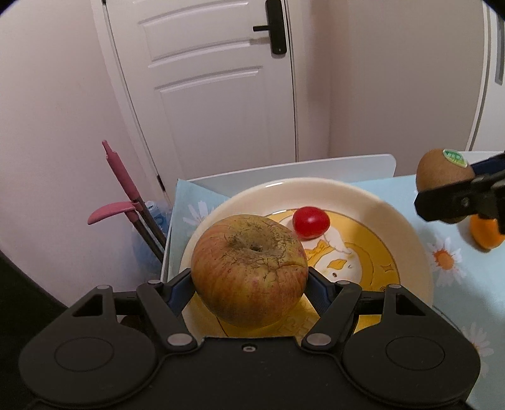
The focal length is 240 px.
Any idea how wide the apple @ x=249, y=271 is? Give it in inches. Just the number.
2.5
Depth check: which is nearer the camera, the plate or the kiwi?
kiwi
